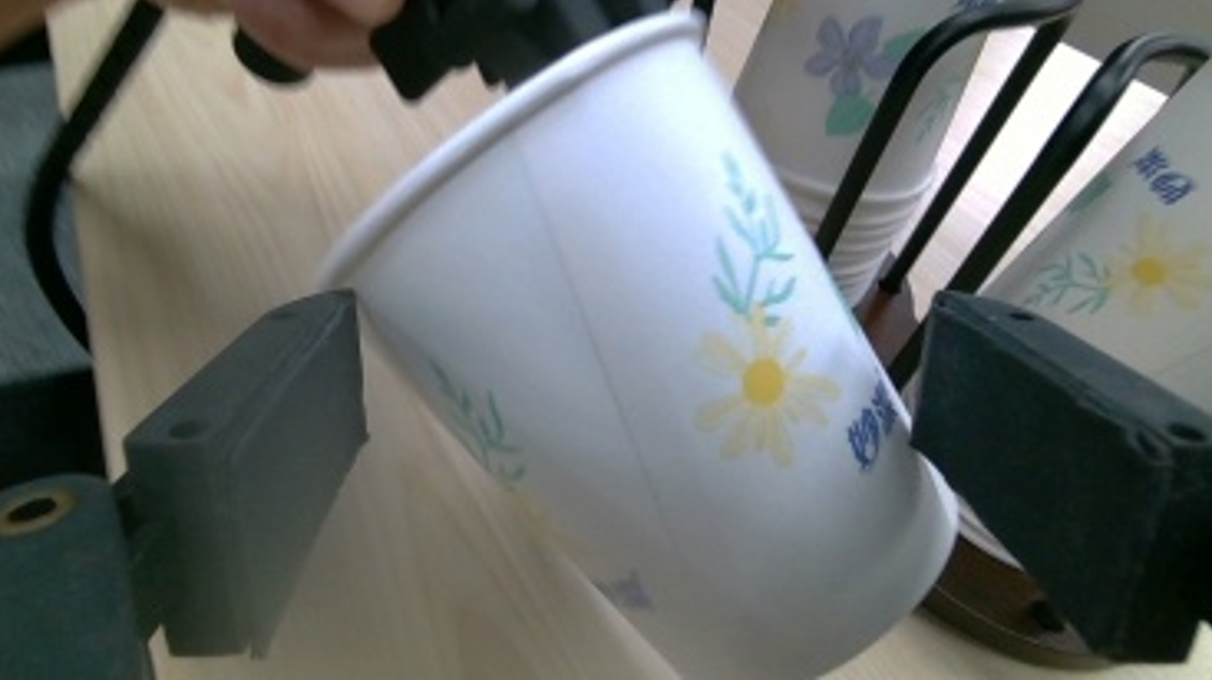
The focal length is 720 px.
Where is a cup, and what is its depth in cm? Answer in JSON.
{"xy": [582, 269], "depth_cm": 8.9}
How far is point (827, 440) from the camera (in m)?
0.100
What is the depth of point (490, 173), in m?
0.087
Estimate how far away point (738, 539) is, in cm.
9.9
